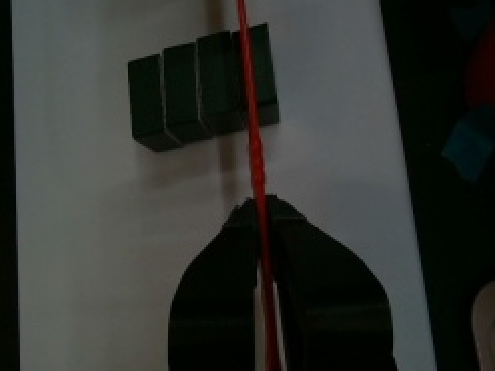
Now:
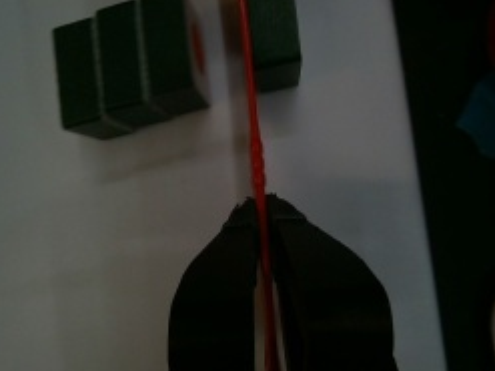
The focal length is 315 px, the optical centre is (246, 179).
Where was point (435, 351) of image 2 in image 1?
[434, 341]
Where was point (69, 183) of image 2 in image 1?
[132, 184]
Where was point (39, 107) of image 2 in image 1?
[111, 121]
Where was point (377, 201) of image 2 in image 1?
[387, 213]
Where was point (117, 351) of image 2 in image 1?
[165, 327]
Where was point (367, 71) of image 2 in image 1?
[380, 110]
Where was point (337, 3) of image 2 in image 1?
[357, 56]
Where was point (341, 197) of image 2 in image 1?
[357, 208]
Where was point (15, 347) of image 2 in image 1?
[77, 319]
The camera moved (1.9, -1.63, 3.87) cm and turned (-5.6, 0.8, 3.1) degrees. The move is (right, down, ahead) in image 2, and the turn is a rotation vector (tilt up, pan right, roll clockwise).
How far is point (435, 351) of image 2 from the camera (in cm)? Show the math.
Same point in image 1: (434, 341)
Lens distortion: small, but non-square pixels can throw off triangulation
Depth ≈ 15.3 cm
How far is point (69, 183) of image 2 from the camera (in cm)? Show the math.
Same point in image 1: (132, 184)
Lens distortion: small
With the camera's turn undone = (132, 184) rotated by (5.6, -0.8, -3.1) degrees = (126, 159)
Parallax in x = 126 − 69 = 57 px
Pixels from centre = 126 − 246 = -120 px
Depth = (focal length × move right − pixels from centre × move ahead) ÷ parallax = (315 × 1.9 − (-120) × 3.87) ÷ 57 = (598.5 − (-464.4)) ÷ 57 = 1062.9 ÷ 57 = 18.6 cm
